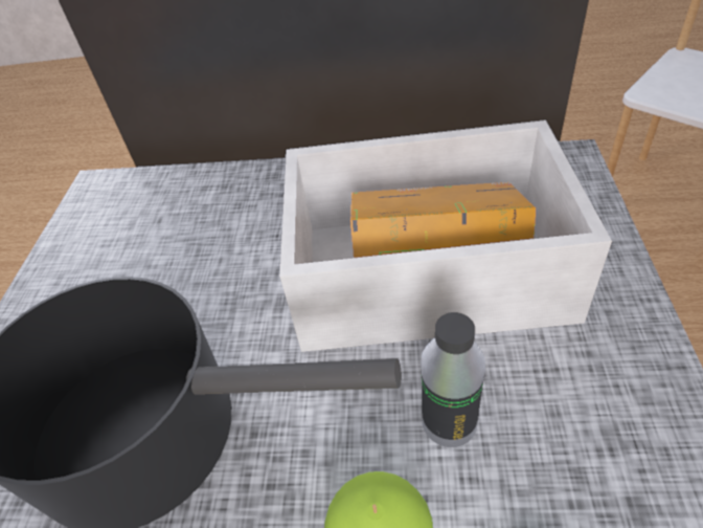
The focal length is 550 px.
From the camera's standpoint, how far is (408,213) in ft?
1.770

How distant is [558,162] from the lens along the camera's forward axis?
0.575 metres

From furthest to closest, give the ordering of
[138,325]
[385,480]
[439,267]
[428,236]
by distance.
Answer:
[138,325]
[428,236]
[439,267]
[385,480]

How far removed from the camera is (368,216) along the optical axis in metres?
0.539

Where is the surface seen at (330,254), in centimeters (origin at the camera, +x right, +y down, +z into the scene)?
(-2.6, -1.2, 68.1)

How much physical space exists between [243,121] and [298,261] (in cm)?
53.4

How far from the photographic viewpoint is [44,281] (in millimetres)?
703

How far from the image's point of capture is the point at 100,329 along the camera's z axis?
56.8 centimetres

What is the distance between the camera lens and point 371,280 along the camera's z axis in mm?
512

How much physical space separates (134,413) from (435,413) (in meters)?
0.302

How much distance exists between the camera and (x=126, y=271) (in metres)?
0.700

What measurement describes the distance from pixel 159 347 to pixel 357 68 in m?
0.563

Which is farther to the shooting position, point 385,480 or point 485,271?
point 485,271

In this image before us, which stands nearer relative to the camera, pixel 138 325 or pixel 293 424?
pixel 293 424

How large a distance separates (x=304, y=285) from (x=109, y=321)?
215 mm

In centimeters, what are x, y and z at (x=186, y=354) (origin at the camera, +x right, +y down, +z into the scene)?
(-17.8, 9.8, 59.5)

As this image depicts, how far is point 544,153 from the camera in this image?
23.94 inches
